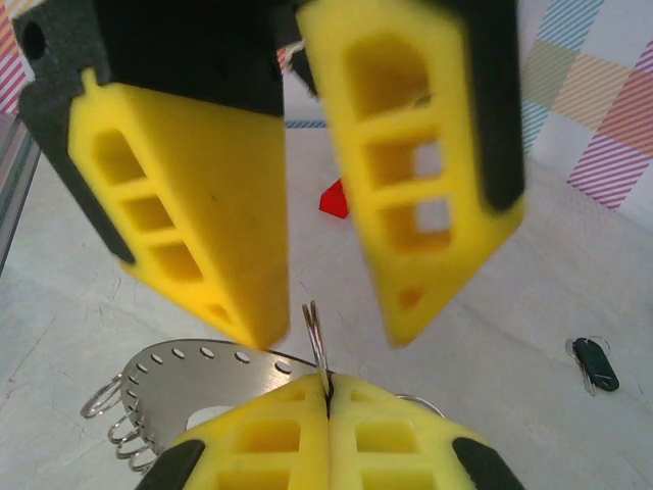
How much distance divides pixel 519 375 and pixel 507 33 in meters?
0.314

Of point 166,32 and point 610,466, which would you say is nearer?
point 166,32

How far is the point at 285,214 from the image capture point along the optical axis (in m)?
0.106

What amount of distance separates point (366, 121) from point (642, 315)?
45.1cm

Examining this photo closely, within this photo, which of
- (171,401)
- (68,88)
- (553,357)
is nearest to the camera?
(68,88)

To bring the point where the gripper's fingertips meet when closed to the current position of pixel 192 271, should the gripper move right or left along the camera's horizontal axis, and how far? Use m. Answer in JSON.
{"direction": "left", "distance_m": 0.028}

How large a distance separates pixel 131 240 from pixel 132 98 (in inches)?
1.06

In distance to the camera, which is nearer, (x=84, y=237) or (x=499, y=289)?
(x=84, y=237)

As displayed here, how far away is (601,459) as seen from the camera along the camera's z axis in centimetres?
25.6

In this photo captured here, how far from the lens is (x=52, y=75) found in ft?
0.211

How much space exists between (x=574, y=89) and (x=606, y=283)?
13.57 inches

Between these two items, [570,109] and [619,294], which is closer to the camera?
[619,294]

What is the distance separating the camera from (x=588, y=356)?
31.9 cm

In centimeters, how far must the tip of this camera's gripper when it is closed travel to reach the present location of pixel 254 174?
5.5

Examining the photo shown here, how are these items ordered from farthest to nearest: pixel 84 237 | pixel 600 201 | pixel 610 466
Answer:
pixel 600 201, pixel 84 237, pixel 610 466

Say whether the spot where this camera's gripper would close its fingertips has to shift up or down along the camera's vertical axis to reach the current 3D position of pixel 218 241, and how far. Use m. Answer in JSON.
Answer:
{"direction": "up", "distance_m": 0.036}

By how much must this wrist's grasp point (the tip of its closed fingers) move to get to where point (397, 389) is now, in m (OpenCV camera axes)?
(0.051, 0.064, 0.184)

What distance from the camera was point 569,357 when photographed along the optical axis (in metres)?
0.323

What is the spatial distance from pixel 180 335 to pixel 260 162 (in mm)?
226

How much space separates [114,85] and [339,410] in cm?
6.6

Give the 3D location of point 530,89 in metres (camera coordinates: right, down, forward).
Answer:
(0.351, -0.265, 0.670)

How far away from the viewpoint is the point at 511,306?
1.193ft

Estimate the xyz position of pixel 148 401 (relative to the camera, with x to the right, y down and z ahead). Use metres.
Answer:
(-0.055, 0.049, 0.126)

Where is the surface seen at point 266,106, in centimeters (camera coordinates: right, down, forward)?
(-1.4, -3.6, 10.4)

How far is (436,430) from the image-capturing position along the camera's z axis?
0.066m

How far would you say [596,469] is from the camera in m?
0.250

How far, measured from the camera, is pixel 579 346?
32.9 cm
